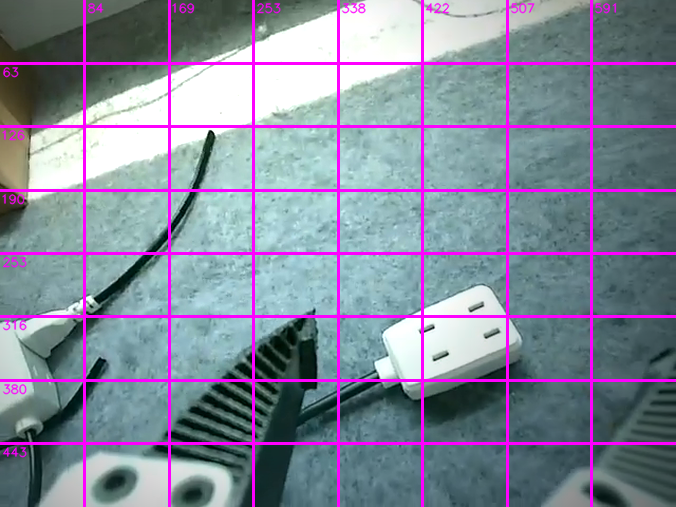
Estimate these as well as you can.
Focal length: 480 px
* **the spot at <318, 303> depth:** 9 in
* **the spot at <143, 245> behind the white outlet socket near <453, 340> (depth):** 3 in
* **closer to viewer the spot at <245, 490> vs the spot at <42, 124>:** The spot at <245, 490>
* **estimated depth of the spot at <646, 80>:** 10 in
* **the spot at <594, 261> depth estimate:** 8 in
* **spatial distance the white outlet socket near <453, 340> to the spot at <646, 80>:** 7 in
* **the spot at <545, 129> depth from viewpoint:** 10 in
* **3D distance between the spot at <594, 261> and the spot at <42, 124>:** 15 in
